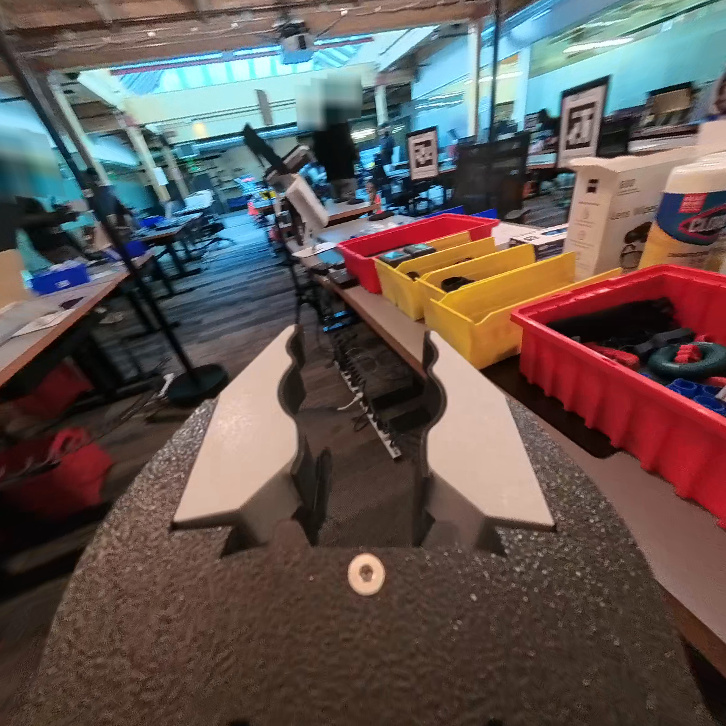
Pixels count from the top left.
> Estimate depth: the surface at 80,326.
The scene depth at the surface at 80,326 is 148.3 centimetres.
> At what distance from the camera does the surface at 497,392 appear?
The surface at 497,392 appears at a camera distance of 9.5 centimetres.
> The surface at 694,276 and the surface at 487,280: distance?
The distance separating the surface at 694,276 and the surface at 487,280 is roughly 27.1 centimetres.
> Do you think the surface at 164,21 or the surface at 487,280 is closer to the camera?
The surface at 164,21 and the surface at 487,280 differ in depth, and the closer of them is the surface at 487,280.
